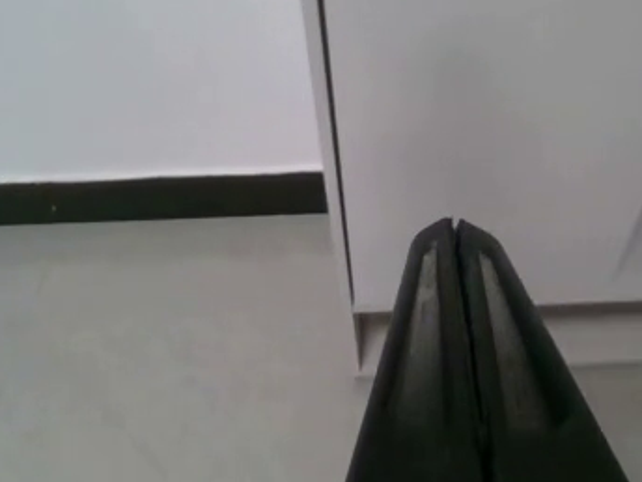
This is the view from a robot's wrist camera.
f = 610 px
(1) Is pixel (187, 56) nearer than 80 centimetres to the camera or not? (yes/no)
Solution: Yes.
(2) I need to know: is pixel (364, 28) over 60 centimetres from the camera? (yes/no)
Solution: No.
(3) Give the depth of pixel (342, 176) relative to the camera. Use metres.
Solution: Somewhere near 0.349 metres.
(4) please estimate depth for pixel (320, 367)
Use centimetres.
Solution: Depth: 54.8 centimetres.
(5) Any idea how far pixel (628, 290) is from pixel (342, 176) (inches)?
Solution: Roughly 9.6 inches.
